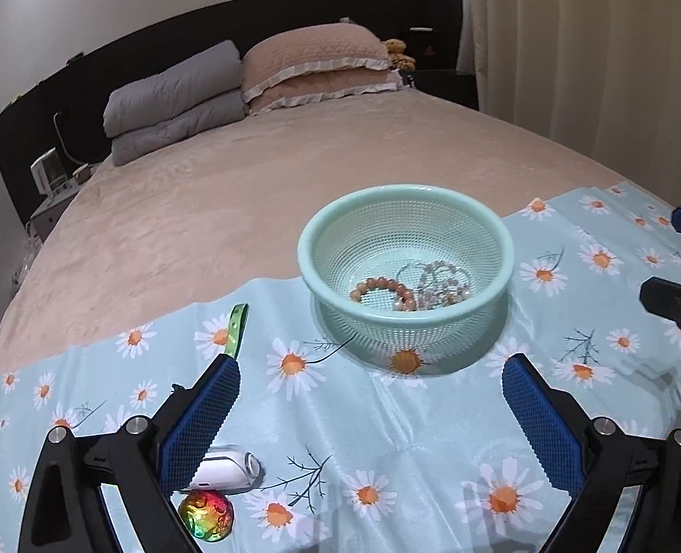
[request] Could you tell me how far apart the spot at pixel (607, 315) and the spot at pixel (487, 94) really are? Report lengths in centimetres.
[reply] About 154.2 cm apart.
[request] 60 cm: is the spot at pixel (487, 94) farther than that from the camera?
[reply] Yes.
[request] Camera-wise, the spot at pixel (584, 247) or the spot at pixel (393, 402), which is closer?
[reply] That's the spot at pixel (393, 402).
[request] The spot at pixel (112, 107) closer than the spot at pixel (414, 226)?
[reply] No.
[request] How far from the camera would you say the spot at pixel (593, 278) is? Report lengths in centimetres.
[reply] I'd say 31.4 cm.
